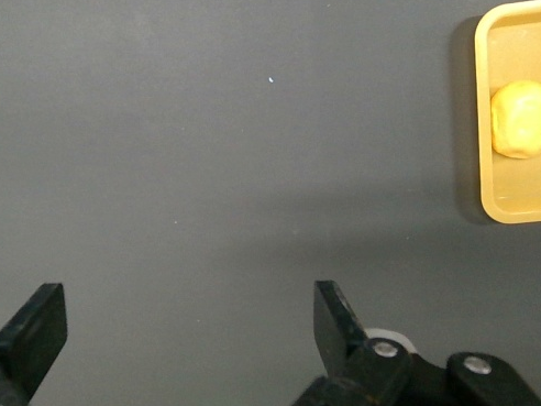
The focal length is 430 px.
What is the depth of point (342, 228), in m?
0.56
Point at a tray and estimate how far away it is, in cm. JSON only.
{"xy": [481, 100], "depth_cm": 50.6}
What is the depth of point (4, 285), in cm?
60.2
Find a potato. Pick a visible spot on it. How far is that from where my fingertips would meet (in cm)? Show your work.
Where the fingertips would meet: pixel (191, 310), depth ≈ 16.4 cm
Potato: pixel (520, 120), depth ≈ 48.2 cm
Forward = object depth - fingertip depth = 48.2 - 16.4 = 31.8 cm
Right of the fingertips ≈ 35.6 cm
Down from the fingertips ≈ -9.5 cm
Total distance = √(forward² + right² + down²) = √(31.8² + 35.6² + (-9.5)²) = 48.7 cm
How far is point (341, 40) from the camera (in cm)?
52.8
